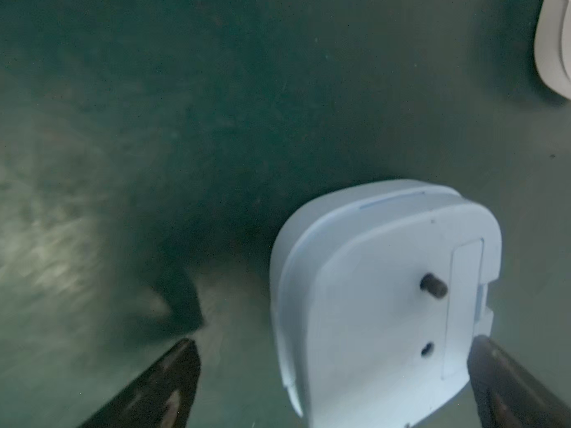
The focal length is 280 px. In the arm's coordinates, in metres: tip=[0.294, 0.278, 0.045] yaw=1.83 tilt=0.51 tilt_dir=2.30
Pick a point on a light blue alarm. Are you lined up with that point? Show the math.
Light blue alarm: pixel (375, 299)
Going straight down, the gripper lands at: (328, 356)
Gap right in the picture ≈ 0.014 m
Gap up in the picture ≈ 0.021 m
Picture right, in the arm's axes = (cos(yaw), sin(yaw)) = (cos(1.83), sin(1.83)) = (-0.256, 0.967)
Picture up, in the arm's axes = (-sin(yaw), cos(yaw)) = (-0.967, -0.256)
Move = gap right × picture right + gap up × picture up = 0.014 × (-0.256, 0.967) + 0.021 × (-0.967, -0.256) = (-0.024, 0.008) m
New position = tip + move = (0.294, 0.278) + (-0.024, 0.008) = (0.270, 0.286) m
Length of the move = √((-0.024)² + 0.008²) = 0.025 m
Lined up (within 0.02 m)? 0.025 ≥ 0.02, so no
